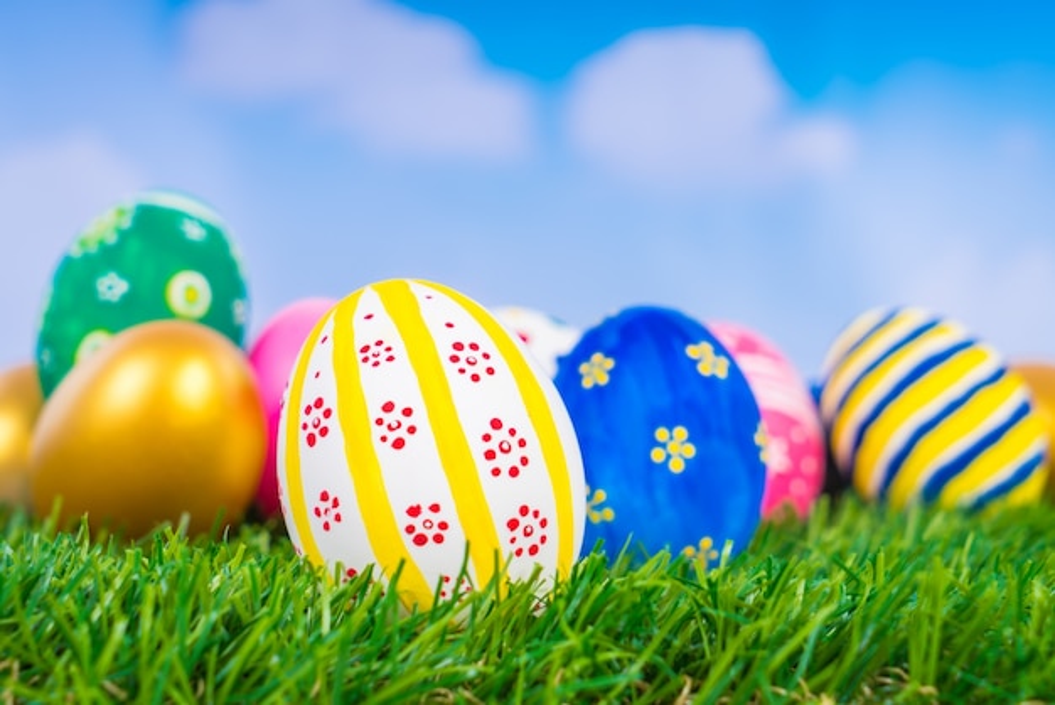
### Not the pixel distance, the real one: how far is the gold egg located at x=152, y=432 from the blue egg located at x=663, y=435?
4in

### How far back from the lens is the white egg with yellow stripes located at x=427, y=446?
9in

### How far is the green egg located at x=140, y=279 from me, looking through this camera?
14in

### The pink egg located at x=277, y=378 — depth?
13in

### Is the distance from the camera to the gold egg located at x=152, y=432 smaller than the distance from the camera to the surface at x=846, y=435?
Yes

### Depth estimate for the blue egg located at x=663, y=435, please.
11in

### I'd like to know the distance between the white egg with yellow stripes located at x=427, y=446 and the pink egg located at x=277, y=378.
4in

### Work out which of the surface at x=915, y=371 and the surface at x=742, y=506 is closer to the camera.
The surface at x=742, y=506

